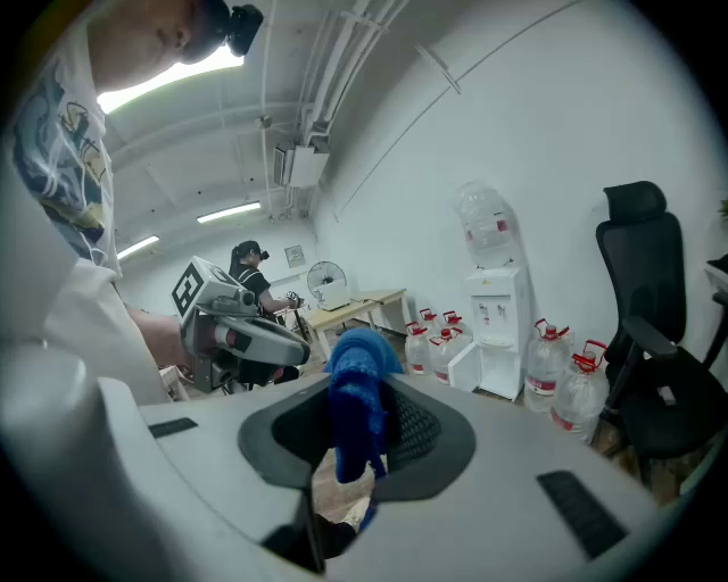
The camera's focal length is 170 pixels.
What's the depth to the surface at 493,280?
0.80 m
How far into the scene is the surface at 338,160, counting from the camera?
2.39 m
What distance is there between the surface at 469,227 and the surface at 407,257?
0.92 m
